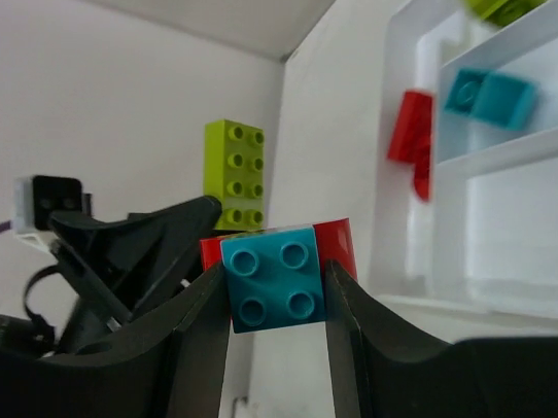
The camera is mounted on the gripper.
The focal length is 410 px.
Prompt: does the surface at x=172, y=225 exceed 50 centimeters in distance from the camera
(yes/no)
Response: no

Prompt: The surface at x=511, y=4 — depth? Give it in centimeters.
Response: 26.7 centimeters

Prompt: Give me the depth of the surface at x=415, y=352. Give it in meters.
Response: 0.067 meters

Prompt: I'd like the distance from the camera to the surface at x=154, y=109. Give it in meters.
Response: 0.816 meters

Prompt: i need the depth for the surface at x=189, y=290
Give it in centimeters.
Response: 11.3 centimeters

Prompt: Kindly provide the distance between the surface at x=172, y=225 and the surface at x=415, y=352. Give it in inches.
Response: 7.6 inches

